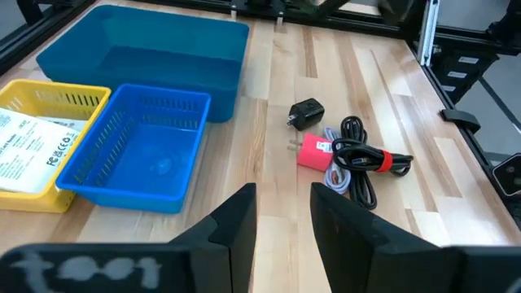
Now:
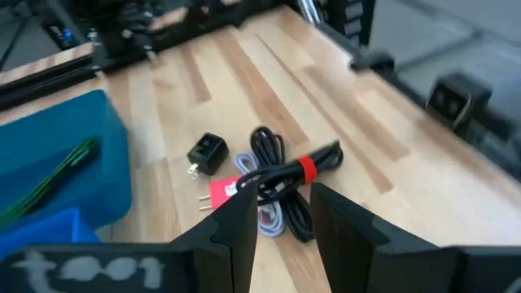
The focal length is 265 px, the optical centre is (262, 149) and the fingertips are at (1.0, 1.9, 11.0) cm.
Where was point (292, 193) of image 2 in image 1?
[363, 172]
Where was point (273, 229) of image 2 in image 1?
[338, 188]
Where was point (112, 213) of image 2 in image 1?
[219, 115]
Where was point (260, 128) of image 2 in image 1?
[355, 117]
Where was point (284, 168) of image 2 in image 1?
[371, 149]
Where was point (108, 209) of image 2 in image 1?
[219, 110]
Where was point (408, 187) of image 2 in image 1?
[449, 218]
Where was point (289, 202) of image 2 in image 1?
[359, 176]
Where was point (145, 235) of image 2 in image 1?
[235, 144]
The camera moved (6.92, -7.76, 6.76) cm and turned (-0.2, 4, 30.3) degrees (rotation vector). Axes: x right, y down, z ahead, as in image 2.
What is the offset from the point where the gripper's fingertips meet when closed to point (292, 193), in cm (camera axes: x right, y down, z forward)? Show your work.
Match in image 1: (363, 172)
Lens distortion: small
Without the rotation = (363, 172) rotated by (0.2, -4, -30.3) degrees = (341, 122)
Disparity in y = 122 - 193 = -71 px
Pixels from centre = 122 - 149 = -27 px
Depth = (focal length * move down - pixels from centre * move ahead) / disparity = (265 * (-7.76) - (-27) * 6.76) / (-71) = (-2056.4 - (-182.52)) / (-71) = -1873.88 / (-71) = 26.4 cm
Right of the camera = (x - centre x) * depth / focal length = (292 - 262) * 26.4 / 265 = 3.0 cm
Down from the camera = (y - centre y) * depth / focal length = (193 - 149) * 26.4 / 265 = 4.4 cm
Offset = (right, down, depth) - fingertips = (3.0, 4.4, 26.4) - (1.0, 1.9, 11.0) = (2.0, 2.5, 15.4) cm
Between the fingers? no
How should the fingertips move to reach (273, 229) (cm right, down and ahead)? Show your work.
Match in image 1: (338, 188)
Lens distortion: small
Without the rotation = (338, 188) rotated by (0.2, -4, -30.3) degrees = (328, 148)
Disparity in y = 148 - 229 = -81 px
Pixels from centre = 148 - 149 = -1 px
Depth = (focal length * move down - pixels from centre * move ahead) / disparity = (265 * (-7.76) - (-1) * 6.76) / (-81) = (-2056.4 - (-6.76)) / (-81) = -2049.64 / (-81) = 25.3 cm
Right of the camera = (x - centre x) * depth / focal length = (273 - 262) * 25.3 / 265 = 1.1 cm
Down from the camera = (y - centre y) * depth / focal length = (229 - 149) * 25.3 / 265 = 7.6 cm
Offset = (right, down, depth) - fingertips = (1.1, 7.6, 25.3) - (1.0, 1.9, 11.0) = (0.1, 5.7, 14.3) cm
Between the fingers? no
